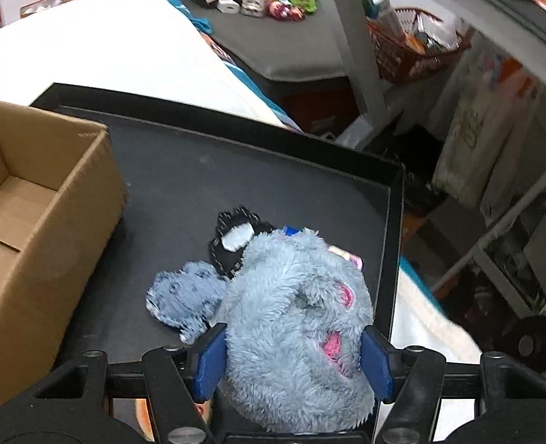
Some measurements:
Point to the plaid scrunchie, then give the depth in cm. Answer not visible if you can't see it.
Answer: not visible
is the spot at pixel column 19, row 378 more distant from the lens than the small grey plush @ column 183, row 298
Answer not visible if you can't see it.
Answer: no
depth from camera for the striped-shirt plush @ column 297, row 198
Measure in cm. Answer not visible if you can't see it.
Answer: not visible
So how far away from us is the black tray @ column 207, row 156 in this picture? Measure in cm. Answer not visible if you can't see it.
Answer: 35.6
fluffy grey plush toy visible?
Answer: yes
